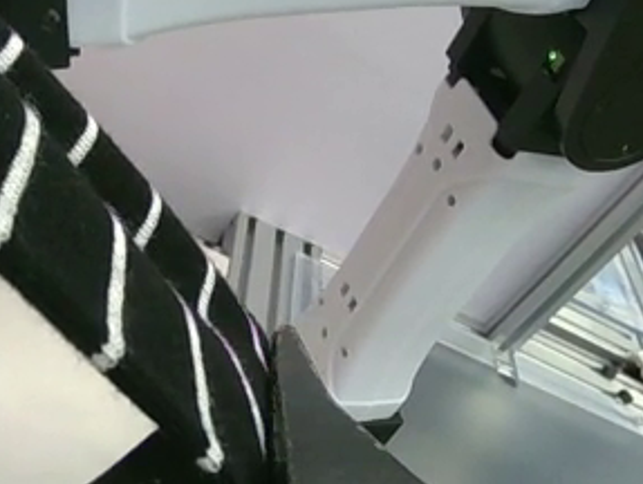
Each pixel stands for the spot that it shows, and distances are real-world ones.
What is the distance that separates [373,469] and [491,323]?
828 millimetres

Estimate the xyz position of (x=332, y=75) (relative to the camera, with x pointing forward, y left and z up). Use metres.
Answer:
(0.742, -0.008, 0.141)

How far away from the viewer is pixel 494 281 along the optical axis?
872mm

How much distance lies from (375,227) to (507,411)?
45.2 cm

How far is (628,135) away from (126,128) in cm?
51.7

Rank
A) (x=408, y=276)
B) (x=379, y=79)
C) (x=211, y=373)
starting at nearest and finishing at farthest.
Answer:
(x=211, y=373) → (x=408, y=276) → (x=379, y=79)

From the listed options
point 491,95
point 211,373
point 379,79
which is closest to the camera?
point 211,373

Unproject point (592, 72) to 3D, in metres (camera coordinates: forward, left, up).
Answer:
(0.316, -0.095, 0.060)

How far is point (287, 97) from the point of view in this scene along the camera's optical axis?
753mm

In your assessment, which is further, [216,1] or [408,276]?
[408,276]

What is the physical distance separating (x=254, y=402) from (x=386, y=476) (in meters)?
0.03

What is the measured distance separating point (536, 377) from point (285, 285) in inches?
11.41

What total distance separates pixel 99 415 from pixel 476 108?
1.117 feet

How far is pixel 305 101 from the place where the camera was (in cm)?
75.7

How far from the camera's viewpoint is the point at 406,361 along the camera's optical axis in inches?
17.99

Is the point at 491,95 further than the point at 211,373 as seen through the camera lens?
Yes

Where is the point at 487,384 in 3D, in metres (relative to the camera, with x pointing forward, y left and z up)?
(0.846, -0.156, -0.135)

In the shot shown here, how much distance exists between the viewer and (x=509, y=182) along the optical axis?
0.37m

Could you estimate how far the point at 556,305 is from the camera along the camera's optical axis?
870 mm

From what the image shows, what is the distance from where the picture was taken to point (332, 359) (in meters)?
0.45

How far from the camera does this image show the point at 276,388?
119 millimetres

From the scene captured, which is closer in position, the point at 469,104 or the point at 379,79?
the point at 469,104

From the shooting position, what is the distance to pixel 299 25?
71.5 cm
